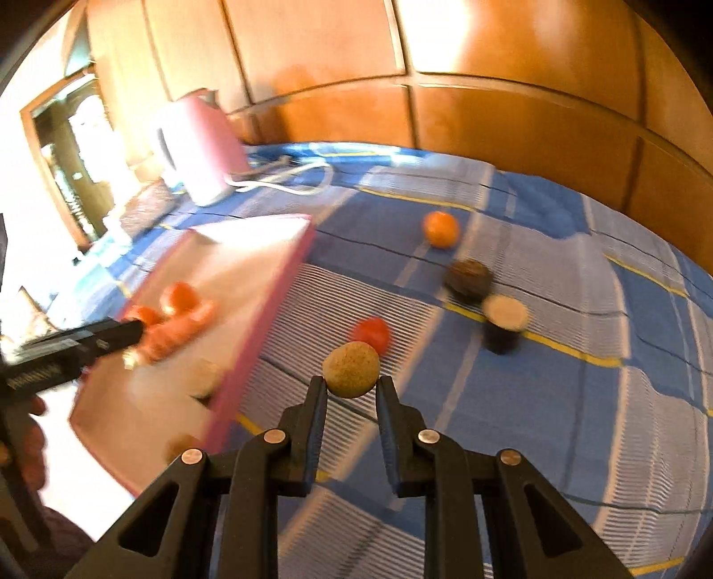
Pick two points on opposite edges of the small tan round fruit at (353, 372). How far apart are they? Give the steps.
Real span ≈ 2.3 cm
Edge pixels: (340, 346), (364, 393)
Span in pixels = √((364 - 340)² + (393 - 346)²) = 53 px
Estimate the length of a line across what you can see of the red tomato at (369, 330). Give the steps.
Real span ≈ 2.6 cm
Edge pixels: (357, 324), (390, 342)
Span in pixels = √((390 - 357)² + (342 - 324)²) = 38 px
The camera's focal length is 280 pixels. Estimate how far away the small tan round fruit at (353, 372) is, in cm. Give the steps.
Depth = focal length × real span / span in pixels = 280 × 2.3 / 53 = 12.2 cm
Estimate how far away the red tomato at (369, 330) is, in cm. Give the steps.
Depth = focal length × real span / span in pixels = 280 × 2.6 / 38 = 19.2 cm
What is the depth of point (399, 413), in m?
0.092
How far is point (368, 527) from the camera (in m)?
0.115
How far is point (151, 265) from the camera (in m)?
0.363
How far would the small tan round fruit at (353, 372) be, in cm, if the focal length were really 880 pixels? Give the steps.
Depth = focal length × real span / span in pixels = 880 × 2.3 / 53 = 38.2 cm
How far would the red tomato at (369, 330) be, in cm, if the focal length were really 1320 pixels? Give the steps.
Depth = focal length × real span / span in pixels = 1320 × 2.6 / 38 = 90.3 cm
